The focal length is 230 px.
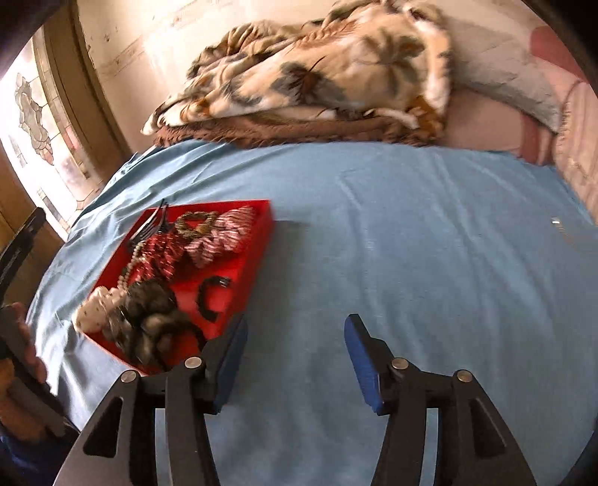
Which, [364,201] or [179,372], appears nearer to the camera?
[179,372]

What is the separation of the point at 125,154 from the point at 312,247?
1.242 m

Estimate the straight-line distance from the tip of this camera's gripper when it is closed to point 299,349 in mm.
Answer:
76

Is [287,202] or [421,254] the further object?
[287,202]

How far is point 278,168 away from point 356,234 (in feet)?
0.709

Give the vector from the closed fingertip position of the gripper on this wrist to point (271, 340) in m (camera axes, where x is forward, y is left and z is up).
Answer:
(0.070, 0.023, -0.039)

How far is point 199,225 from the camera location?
0.868 ft

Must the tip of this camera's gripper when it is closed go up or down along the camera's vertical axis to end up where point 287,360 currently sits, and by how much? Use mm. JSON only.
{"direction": "down", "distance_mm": 52}

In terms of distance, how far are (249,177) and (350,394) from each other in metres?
0.370

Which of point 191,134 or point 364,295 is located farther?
point 191,134

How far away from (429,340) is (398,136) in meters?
0.417

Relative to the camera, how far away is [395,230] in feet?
0.843

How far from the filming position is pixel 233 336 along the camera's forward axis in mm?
94

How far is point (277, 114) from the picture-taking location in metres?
0.433

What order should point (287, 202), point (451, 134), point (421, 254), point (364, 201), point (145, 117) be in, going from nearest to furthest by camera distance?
point (421, 254) < point (364, 201) < point (287, 202) < point (451, 134) < point (145, 117)

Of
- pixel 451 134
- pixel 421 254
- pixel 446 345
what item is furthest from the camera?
pixel 451 134

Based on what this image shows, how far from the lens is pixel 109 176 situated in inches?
32.64

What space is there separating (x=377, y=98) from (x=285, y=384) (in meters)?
0.492

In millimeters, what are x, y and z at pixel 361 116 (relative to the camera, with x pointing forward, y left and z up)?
(392, -137, 289)

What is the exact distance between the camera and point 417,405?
2.07 inches

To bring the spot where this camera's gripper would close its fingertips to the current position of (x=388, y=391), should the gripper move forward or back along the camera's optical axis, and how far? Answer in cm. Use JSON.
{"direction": "back", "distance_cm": 6.5}

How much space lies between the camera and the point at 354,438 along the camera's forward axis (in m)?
0.130

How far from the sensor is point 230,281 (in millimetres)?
240

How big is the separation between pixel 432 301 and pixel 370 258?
0.271 feet

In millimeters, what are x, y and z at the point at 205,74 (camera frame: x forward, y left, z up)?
(442, 246, 505)

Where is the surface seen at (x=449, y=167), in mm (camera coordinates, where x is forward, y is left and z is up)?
(325, -282, 165)

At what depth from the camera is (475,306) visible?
17.6 centimetres
